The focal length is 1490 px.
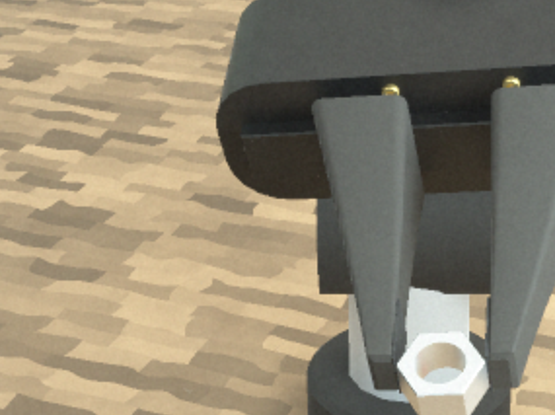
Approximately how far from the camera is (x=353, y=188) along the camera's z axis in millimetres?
405

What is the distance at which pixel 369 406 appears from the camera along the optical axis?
870mm

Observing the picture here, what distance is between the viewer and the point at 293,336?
1.007 meters

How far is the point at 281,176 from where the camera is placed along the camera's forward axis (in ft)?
1.461

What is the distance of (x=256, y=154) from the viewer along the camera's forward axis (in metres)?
0.440

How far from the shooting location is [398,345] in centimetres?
37.7

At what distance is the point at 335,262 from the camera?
82.2cm

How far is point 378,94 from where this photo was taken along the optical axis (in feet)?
1.392
